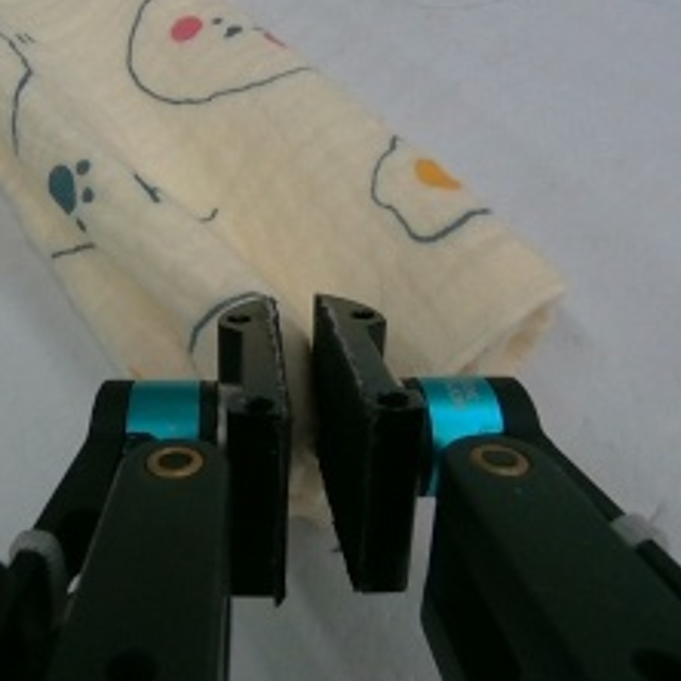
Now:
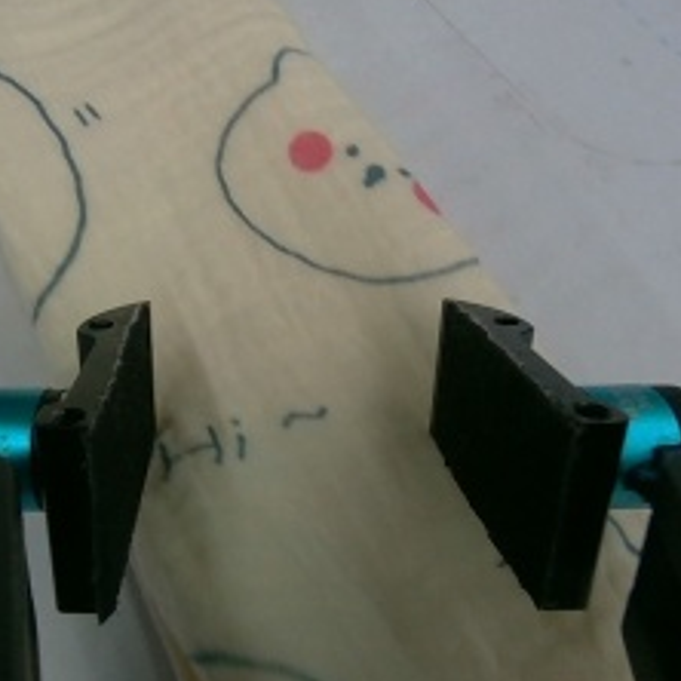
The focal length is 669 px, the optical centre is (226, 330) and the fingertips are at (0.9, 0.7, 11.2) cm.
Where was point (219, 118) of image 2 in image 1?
[124, 29]
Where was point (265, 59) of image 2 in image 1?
out of view
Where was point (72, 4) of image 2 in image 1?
out of view
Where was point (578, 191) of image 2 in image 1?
[422, 36]
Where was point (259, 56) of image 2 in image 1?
out of view
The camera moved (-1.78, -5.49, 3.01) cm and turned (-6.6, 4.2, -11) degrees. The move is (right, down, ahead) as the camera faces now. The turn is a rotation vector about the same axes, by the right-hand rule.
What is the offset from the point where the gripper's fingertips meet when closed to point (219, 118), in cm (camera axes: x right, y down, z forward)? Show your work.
Match in image 1: (124, 29)
Lens distortion: small
Without the rotation = (124, 29) rotated by (6.6, -4.2, 11) degrees = (137, -93)
Shift in y = -93 - 118 = -211 px
Pixels from centre = -93 - 330 = -423 px
Depth = (focal length × move down - pixels from centre × move ahead) / shift = (669 × (-5.49) - (-423) × 3.01) / (-211) = (-3672.81 - (-1273.23)) / (-211) = -2399.58 / (-211) = 11.4 cm
Right of the camera = (x - centre x) × depth / focal length = (219 - 226) × 11.4 / 669 = -0.1 cm
Down from the camera = (y - centre y) × depth / focal length = (118 - 330) × 11.4 / 669 = -3.6 cm
From the fingertips = (right, down, depth) - fingertips = (-0.1, -3.6, 11.4) - (0.9, 0.7, 11.2) = (-1.0, -4.3, 0.2) cm
If I closed now, would that point be between the fingertips? no
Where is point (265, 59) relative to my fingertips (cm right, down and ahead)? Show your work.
Match in image 1: out of view, so can't triangulate
Estimated depth ≈ 12.9 cm
Right of the camera = (x - centre x) × depth / focal length = (265 - 226) × 12.9 / 669 = 0.8 cm
Down from the camera = (y - centre y) × depth / focal length = (59 - 330) × 12.9 / 669 = -5.2 cm
From the fingertips = (right, down, depth) - fingertips = (0.8, -5.2, 12.9) - (0.9, 0.7, 11.2) = (-0.1, -5.9, 1.7) cm
If I closed now, would that point be between the fingertips? no
